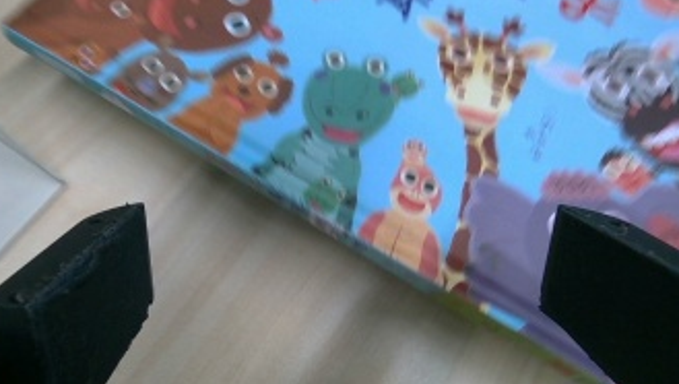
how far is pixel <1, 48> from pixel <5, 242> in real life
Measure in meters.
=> 0.087 m.
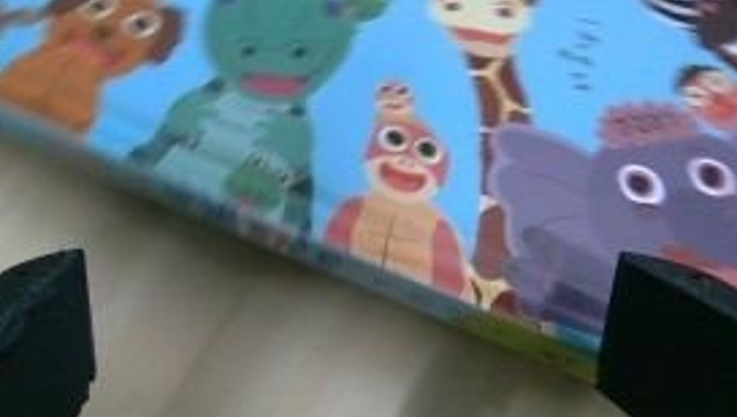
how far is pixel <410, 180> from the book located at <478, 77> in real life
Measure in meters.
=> 0.030 m.
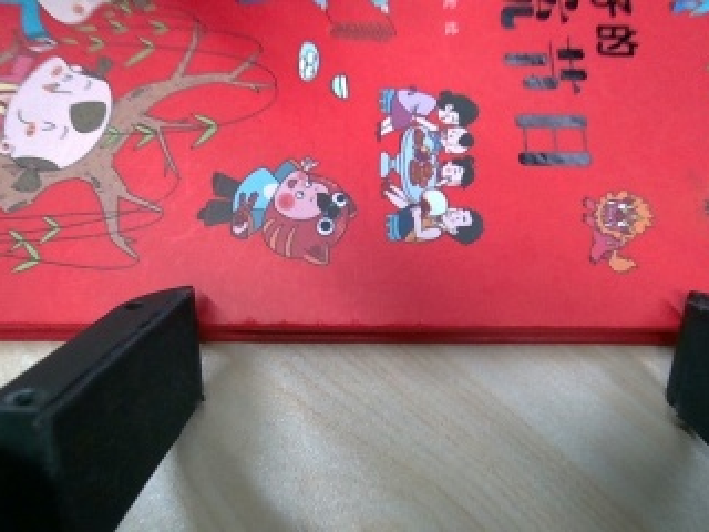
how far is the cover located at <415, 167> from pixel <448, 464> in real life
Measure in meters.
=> 0.065 m.
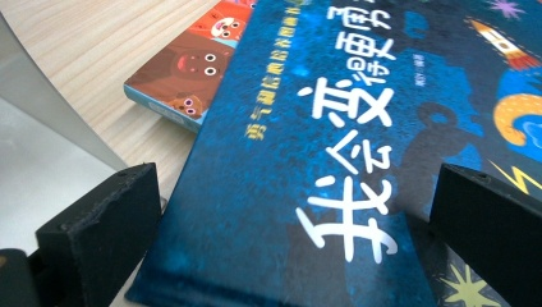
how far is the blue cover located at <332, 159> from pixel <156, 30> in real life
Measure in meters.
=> 0.166 m.
